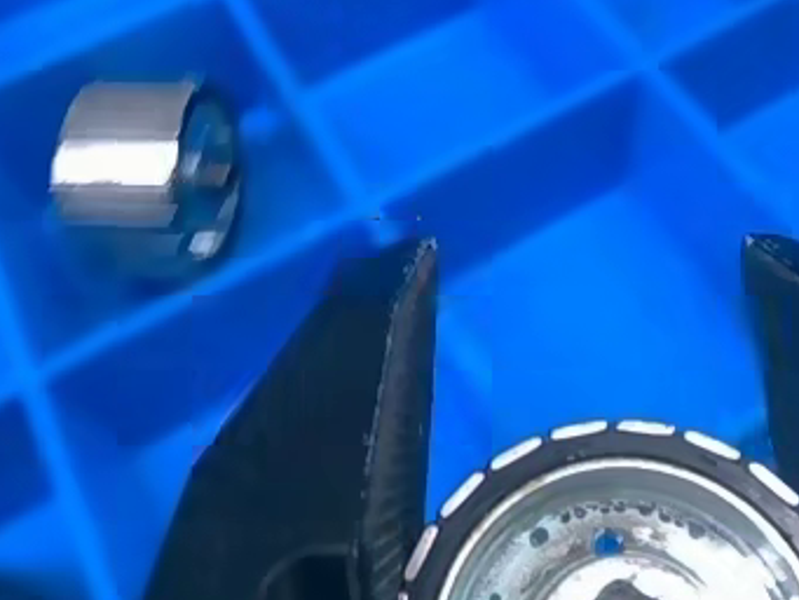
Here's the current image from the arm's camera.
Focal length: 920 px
To push the metal roller aside, should the gripper travel along the left or right part of the frame? -> Left
If one sentence says the metal roller is not left of centre and another says the metal roller is not right of centre, which sentence is correct, the first or the second? -> The second
